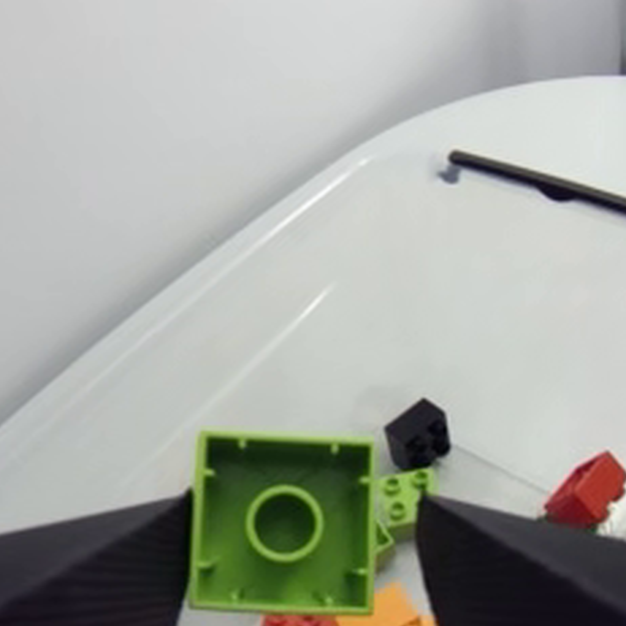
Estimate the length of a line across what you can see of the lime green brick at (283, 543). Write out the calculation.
Actual span ≈ 3.4 cm
Opposite edges: (280, 610), (289, 437)
Span in pixels = √((289 - 280)² + (610 - 437)²) = 173 px
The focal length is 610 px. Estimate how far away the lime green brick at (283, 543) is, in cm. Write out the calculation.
Depth = focal length · actual span / span in pixels = 610 · 3.4 / 173 = 12.0 cm
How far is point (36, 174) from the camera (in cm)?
41.9
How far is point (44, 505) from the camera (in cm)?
19.6
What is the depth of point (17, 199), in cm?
41.6
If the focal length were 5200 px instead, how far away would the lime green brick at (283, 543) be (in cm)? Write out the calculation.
Depth = focal length · actual span / span in pixels = 5200 · 3.4 / 173 = 102.2 cm
